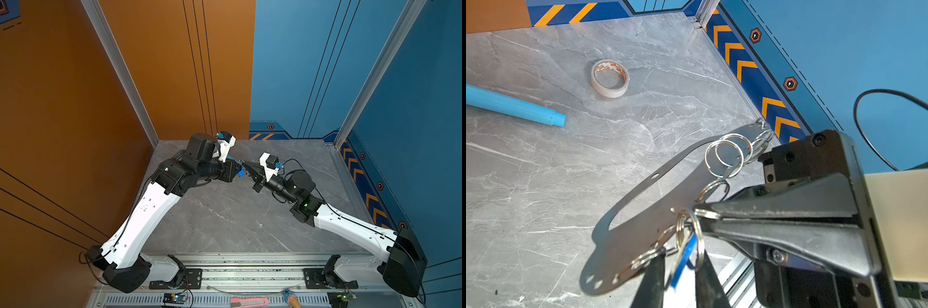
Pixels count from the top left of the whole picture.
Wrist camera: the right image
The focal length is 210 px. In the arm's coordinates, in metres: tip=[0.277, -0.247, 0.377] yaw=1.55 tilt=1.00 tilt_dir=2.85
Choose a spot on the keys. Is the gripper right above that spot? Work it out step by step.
Keys: pixel (692, 242)
Spot straight below the gripper: (679, 262)
Error right in the picture ≈ 0.001 m
Error up in the picture ≈ 0.007 m
Picture right, in the arm's axes = (cos(yaw), sin(yaw)) = (cos(1.55), sin(1.55)) = (0.021, 1.000)
Picture up, in the arm's axes = (-sin(yaw), cos(yaw)) = (-1.000, 0.021)
Move = error right × picture right + error up × picture up = 0.001 × (0.021, 1.000) + 0.007 × (-1.000, 0.021) = (-0.007, 0.001) m
Target = tip + move = (0.277, -0.247) + (-0.007, 0.001) = (0.270, -0.246) m
Distance to move = √((-0.007)² + 0.001²) = 0.007 m
Lined up (within 0.02 m)? 0.007 < 0.02, so yes
